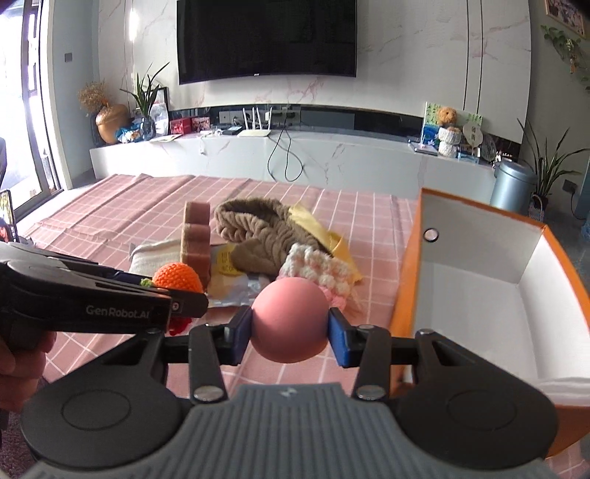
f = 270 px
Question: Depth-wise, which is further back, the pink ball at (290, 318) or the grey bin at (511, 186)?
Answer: That's the grey bin.

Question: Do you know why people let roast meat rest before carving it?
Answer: Resting lets the juices settle back into the meat, so less runs out when it is cut.

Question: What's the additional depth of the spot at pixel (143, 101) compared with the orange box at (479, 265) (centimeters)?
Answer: My estimate is 131.4cm.

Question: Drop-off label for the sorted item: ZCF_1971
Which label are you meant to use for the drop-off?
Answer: The drop-off label is ZCF_1971.

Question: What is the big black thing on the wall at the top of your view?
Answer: It is a flat-screen TV.

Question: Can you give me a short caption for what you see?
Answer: A gripper works over a table with a checked pink cloth, soft toys and an open box in a living room.

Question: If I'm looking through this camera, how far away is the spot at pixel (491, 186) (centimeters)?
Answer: Depth: 131.0cm.

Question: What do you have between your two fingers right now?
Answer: A round pink ball.

